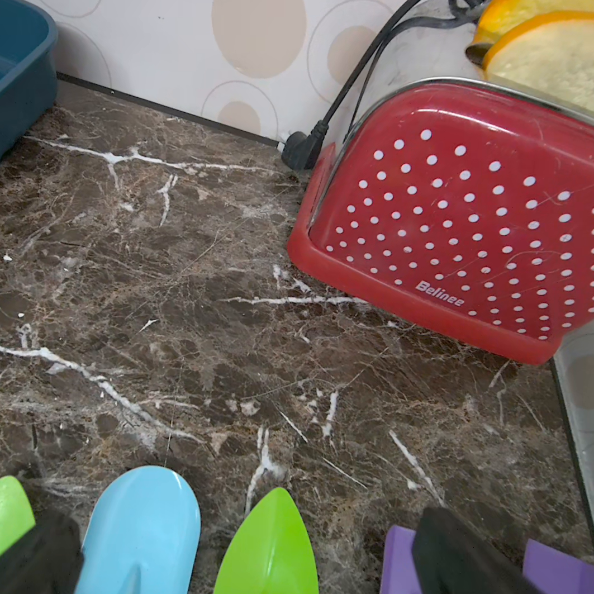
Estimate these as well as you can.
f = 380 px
Operator: How far is the red polka-dot toaster displaced sideways from the gripper fingers? Round it. Don't use digits.
Robot: right: seventeen centimetres
Operator: My camera shows the red polka-dot toaster; should I move up or down in this frame to point straight at it?
Robot: up
Operator: Suppose you drive the end effector forward by 50 centimetres. Would you still come up short of the red polka-dot toaster?
Robot: no
